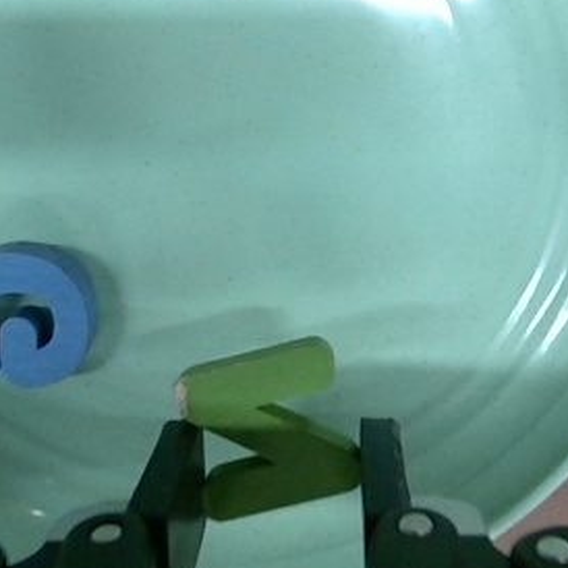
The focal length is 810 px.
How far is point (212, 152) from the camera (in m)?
0.171
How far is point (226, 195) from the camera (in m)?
0.173
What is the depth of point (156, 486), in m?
0.132
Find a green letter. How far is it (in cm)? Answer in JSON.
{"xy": [266, 426], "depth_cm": 15.1}
